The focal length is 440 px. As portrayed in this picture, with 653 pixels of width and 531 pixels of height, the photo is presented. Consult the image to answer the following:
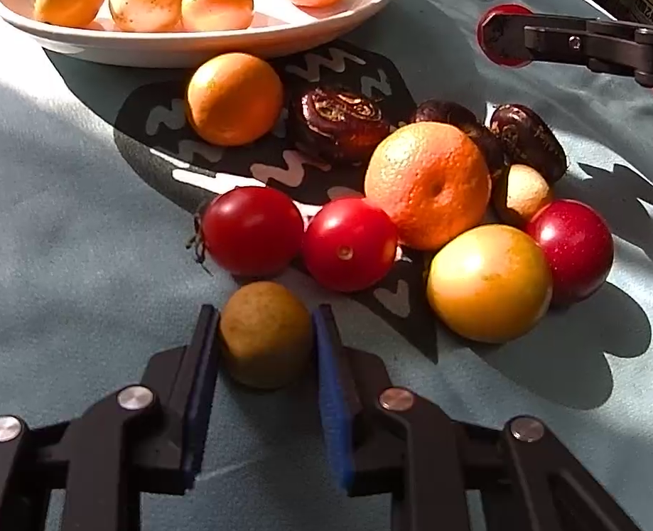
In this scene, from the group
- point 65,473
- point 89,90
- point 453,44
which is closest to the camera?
point 65,473

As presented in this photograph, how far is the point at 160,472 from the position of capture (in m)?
0.065

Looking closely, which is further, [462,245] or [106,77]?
[106,77]

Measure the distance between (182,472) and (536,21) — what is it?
0.183m

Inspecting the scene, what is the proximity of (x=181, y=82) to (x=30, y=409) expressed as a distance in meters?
0.150

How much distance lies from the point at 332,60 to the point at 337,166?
7.1cm

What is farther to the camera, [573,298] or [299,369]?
[573,298]

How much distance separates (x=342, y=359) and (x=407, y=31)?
22.1cm

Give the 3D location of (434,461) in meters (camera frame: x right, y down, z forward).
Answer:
(0.019, 0.033, 0.067)

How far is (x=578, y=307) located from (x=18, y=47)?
1.007 ft

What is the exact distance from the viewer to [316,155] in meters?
0.164

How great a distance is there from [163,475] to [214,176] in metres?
0.118

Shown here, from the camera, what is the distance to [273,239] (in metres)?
0.128

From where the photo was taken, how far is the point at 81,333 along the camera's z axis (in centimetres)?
11.8

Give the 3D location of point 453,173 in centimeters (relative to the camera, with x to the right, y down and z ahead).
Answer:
(4.2, -2.9, 13.6)

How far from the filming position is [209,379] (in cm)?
9.7

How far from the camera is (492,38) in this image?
0.509ft

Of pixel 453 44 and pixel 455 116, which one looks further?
pixel 453 44

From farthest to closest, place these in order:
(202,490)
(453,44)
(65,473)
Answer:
(453,44) > (202,490) > (65,473)

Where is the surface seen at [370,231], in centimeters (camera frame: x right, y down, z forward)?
(1.3, -1.0, 12.8)

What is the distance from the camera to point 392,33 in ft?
0.772

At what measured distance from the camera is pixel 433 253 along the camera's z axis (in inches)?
6.04

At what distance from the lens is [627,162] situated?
0.726ft
